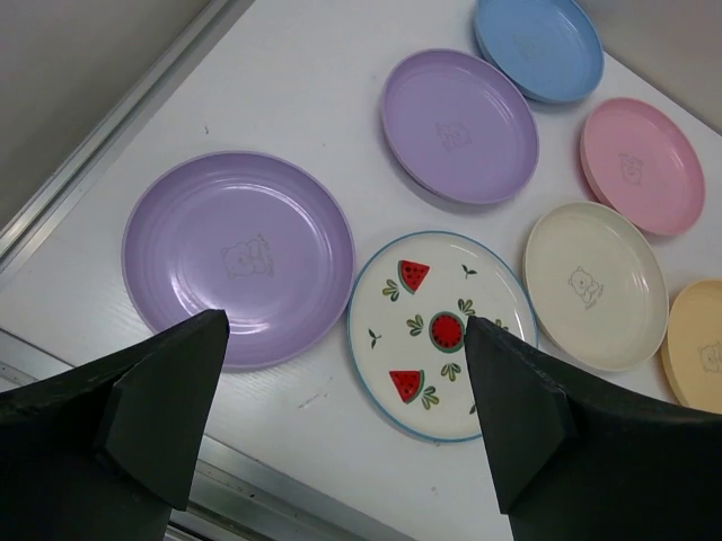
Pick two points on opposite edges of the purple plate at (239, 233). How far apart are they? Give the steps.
Real span ≈ 20.0 cm
Edge pixels: (138, 204), (343, 309)
Span in pixels = sqrt((343 - 138)^2 + (309 - 204)^2) = 230 px
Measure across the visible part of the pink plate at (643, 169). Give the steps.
Real span ≈ 19.8 cm
Edge pixels: (584, 125), (703, 205)
Span in pixels = sqrt((703 - 584)^2 + (205 - 125)^2) = 143 px
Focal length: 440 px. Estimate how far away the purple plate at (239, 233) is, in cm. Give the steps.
Distance from the camera = focal length * real span / span in pixels = 440 * 20.0 / 230 = 38.3 cm
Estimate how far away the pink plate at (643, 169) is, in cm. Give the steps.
Distance from the camera = focal length * real span / span in pixels = 440 * 19.8 / 143 = 60.9 cm
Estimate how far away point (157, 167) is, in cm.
41.0
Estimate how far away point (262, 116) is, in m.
0.453
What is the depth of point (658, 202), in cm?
58.5
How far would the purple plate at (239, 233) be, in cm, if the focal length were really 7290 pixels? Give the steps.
Distance from the camera = focal length * real span / span in pixels = 7290 * 20.0 / 230 = 633.9 cm
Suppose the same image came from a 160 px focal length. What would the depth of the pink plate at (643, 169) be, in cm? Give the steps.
Distance from the camera = focal length * real span / span in pixels = 160 * 19.8 / 143 = 22.2 cm
